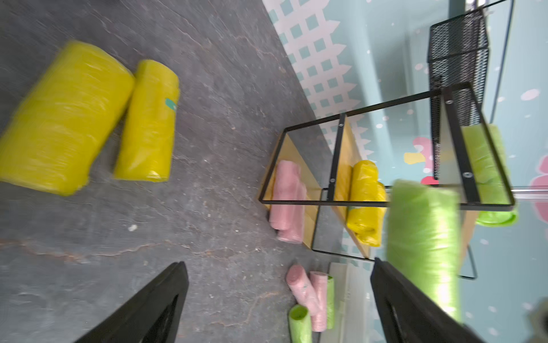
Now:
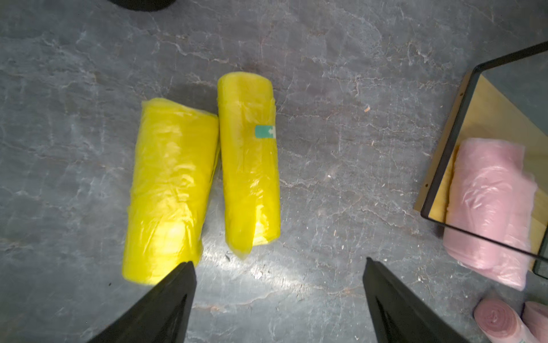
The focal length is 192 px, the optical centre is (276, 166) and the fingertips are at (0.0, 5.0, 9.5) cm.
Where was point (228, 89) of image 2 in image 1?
[149, 67]
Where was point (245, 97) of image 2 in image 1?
[161, 78]
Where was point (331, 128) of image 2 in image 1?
[210, 130]
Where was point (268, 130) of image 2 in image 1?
[173, 105]
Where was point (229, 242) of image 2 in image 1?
[123, 173]
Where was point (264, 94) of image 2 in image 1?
[174, 83]
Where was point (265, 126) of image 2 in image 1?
[172, 101]
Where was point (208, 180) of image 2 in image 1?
[114, 119]
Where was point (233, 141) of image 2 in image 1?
[146, 99]
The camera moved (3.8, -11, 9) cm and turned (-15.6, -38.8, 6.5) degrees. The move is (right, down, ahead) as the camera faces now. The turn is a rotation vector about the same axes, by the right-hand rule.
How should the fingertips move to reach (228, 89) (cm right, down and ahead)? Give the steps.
In image 1: (149, 67)
Lens distortion: small, but non-square pixels can throw off triangulation
Estimated depth ≈ 15.4 cm
Right of the camera ≈ -3.9 cm
Down from the camera ≈ -5.8 cm
From the fingertips = (right, down, depth) - fingertips = (-3.9, -5.8, 15.4) - (0.0, 5.0, 9.5) = (-3.9, -10.8, 5.9) cm
Between the fingers? no
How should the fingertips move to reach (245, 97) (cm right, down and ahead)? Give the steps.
In image 1: (161, 78)
Lens distortion: small, but non-square pixels can throw off triangulation
Estimated depth ≈ 15.5 cm
Right of the camera ≈ -2.5 cm
Down from the camera ≈ -5.2 cm
From the fingertips = (right, down, depth) - fingertips = (-2.5, -5.2, 15.5) - (0.0, 5.0, 9.5) = (-2.5, -10.2, 6.0) cm
Between the fingers? no
